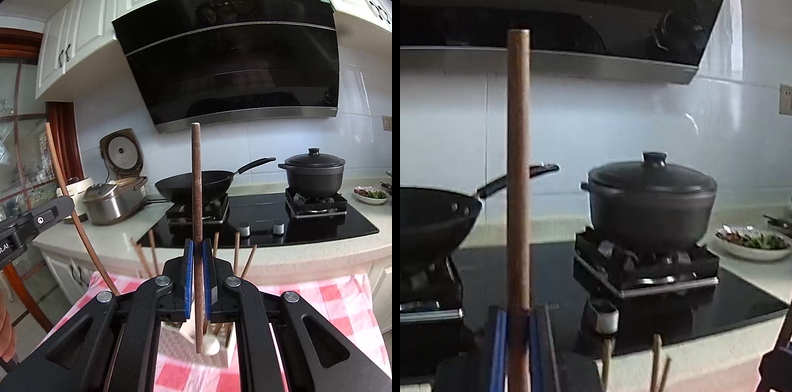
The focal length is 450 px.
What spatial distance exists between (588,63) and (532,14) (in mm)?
173

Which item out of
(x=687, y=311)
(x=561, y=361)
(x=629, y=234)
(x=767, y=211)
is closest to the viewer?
(x=561, y=361)

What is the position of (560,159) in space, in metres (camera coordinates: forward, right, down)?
(1.041, -0.081, -0.084)

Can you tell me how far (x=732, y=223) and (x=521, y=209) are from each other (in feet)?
3.713

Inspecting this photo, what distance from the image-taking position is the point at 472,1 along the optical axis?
2.402ft

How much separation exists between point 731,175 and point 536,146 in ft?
1.971

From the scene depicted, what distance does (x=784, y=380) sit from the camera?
0.171 m

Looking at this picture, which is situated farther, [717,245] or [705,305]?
[717,245]

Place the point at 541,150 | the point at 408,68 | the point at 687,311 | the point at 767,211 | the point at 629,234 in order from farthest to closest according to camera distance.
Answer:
the point at 767,211 → the point at 541,150 → the point at 408,68 → the point at 629,234 → the point at 687,311

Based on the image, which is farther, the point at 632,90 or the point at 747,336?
the point at 632,90

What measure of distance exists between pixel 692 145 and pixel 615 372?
31.32 inches

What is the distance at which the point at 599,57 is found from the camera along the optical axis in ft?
3.001

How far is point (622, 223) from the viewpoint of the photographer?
29.54 inches

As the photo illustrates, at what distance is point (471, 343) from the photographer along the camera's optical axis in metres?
0.554

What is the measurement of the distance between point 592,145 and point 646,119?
162 mm

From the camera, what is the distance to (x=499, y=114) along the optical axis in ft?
3.136

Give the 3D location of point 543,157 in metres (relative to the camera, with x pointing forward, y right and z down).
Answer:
(1.022, -0.118, -0.087)

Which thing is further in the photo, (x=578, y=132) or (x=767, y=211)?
(x=767, y=211)

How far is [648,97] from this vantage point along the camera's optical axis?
1110 mm

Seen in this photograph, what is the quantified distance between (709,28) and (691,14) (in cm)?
6.5

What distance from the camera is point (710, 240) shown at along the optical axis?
106.5 cm

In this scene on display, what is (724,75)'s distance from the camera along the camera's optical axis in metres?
1.202

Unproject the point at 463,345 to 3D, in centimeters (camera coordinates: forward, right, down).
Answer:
(54.7, -16.9, 19.5)
